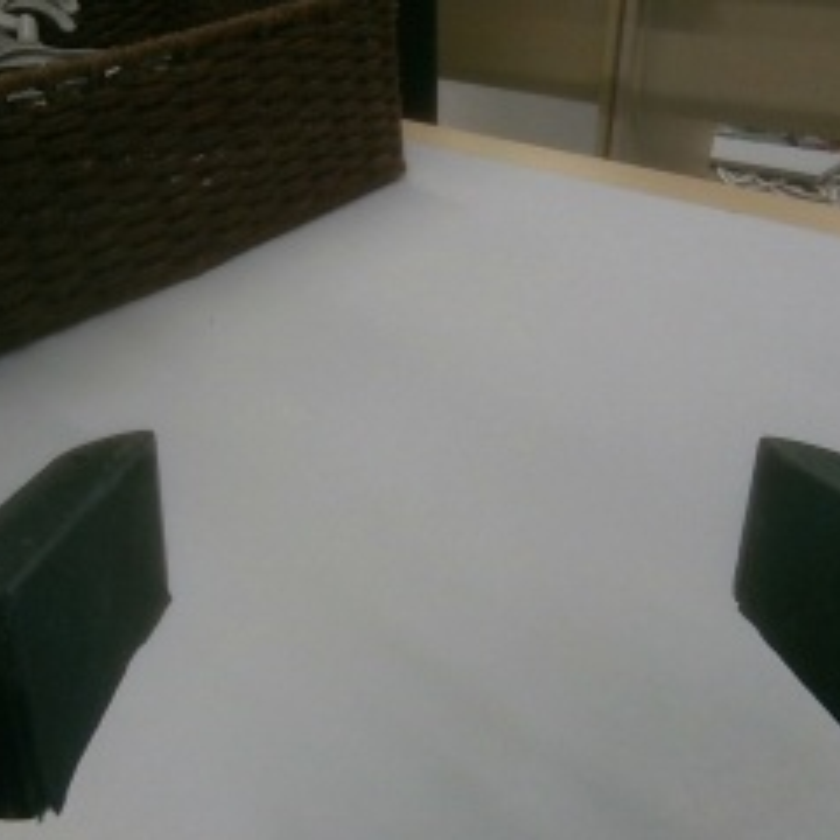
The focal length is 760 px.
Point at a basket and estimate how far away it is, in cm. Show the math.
Location: (110, 166)
Edges: (6, 75), (110, 305)
Size in the image = √((110 − 6)² + (305 − 75)²) = 252 px
Actual size ≈ 11.5 cm
Distance = focal length × actual size / size in the image = 760 × 11.5 / 252 = 34.7 cm
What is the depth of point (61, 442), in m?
0.315
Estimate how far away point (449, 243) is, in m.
0.442
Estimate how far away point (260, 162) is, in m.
0.439
